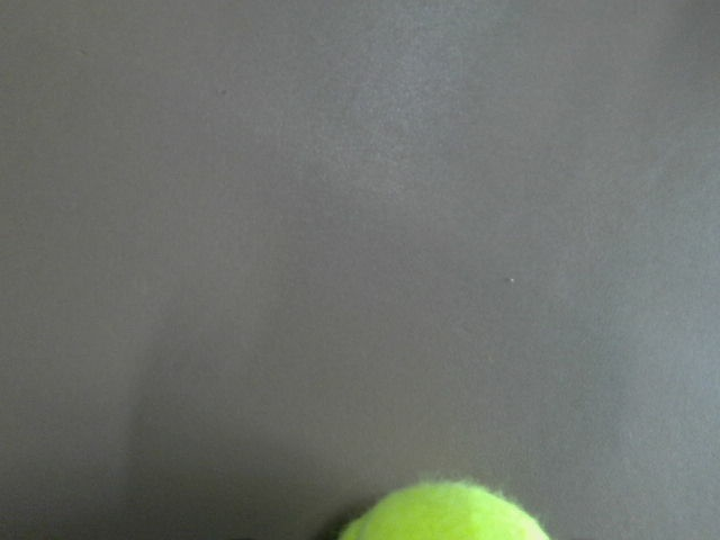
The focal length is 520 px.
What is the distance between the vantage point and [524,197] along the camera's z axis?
0.579 ft

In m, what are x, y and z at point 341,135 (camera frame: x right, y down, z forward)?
(-0.006, -0.042, 0.166)

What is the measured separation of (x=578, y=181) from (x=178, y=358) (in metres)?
0.144

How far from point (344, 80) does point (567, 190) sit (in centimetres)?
8.4

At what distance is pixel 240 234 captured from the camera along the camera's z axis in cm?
15.9

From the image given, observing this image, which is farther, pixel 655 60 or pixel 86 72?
pixel 655 60

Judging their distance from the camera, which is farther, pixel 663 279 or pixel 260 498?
pixel 663 279

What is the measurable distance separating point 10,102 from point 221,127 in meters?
0.059

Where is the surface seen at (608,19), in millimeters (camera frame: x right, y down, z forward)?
(89, -89, 186)

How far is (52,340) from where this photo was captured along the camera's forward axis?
148 mm

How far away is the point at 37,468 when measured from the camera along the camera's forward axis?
14.5cm

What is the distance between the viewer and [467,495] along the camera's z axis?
0.143 m

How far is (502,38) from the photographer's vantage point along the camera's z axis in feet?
0.585

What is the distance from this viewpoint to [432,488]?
0.494 ft

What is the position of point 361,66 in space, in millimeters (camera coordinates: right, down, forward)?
(0, -65, 169)

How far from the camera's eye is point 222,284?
157 millimetres

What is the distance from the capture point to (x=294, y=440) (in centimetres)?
15.8

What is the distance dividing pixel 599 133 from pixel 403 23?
0.078 m

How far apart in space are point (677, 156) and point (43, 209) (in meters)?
0.211

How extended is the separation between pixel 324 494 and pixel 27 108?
0.472ft
